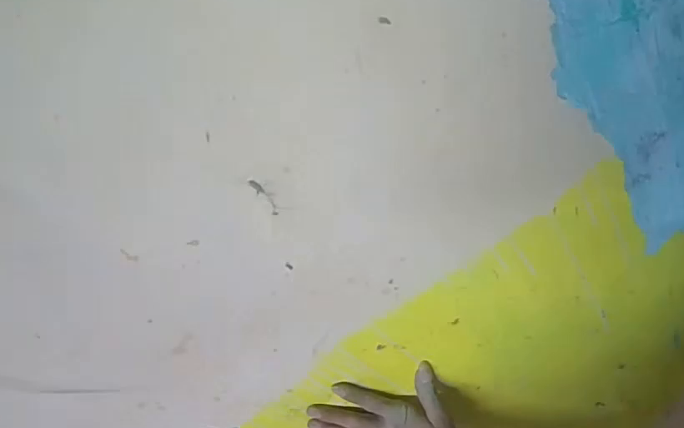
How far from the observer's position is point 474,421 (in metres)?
0.605

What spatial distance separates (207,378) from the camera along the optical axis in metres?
0.430

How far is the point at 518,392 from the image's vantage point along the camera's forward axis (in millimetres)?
576

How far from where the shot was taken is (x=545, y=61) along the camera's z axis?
32.7cm

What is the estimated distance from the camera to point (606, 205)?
0.421 meters

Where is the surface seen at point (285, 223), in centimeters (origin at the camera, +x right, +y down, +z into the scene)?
(-4.0, 0.7, 35.9)

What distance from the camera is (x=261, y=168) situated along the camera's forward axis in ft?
1.100

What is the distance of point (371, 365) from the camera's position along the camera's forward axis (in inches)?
18.75

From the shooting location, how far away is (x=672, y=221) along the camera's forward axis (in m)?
0.458

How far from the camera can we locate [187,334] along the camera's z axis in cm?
39.4
